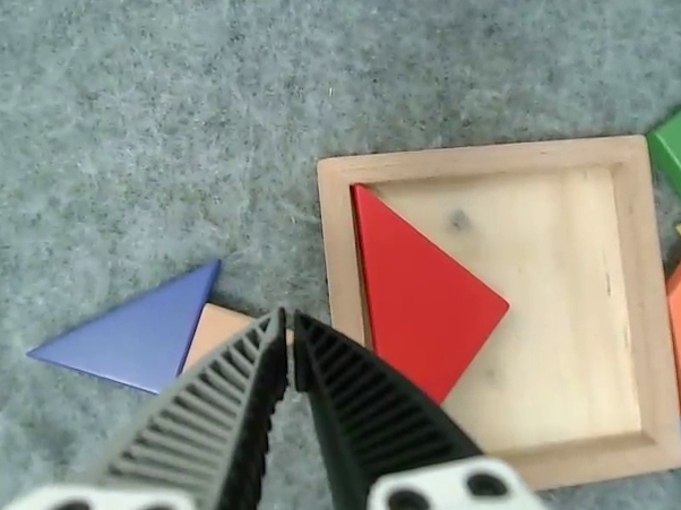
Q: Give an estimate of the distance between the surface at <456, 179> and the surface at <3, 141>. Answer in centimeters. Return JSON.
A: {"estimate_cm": 13.8}
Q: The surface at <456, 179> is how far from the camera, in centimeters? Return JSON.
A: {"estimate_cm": 16.2}
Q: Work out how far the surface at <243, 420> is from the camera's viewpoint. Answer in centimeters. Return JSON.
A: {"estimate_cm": 9.0}
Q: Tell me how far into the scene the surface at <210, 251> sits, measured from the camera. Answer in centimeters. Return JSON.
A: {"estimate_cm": 15.9}
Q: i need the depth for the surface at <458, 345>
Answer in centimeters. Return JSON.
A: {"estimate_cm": 15.8}
